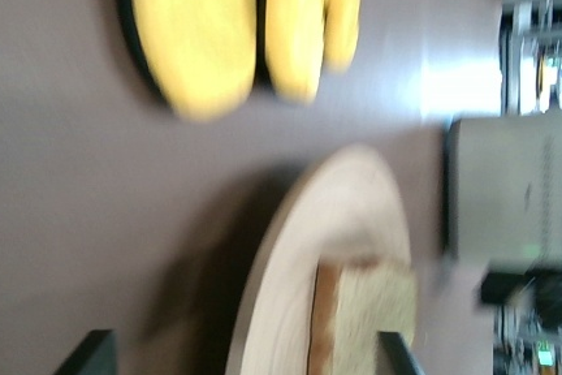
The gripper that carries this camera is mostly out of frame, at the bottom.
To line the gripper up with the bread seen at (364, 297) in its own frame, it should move 8 centimeters right and 5 centimeters down.
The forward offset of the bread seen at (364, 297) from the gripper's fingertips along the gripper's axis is 21 centimeters.
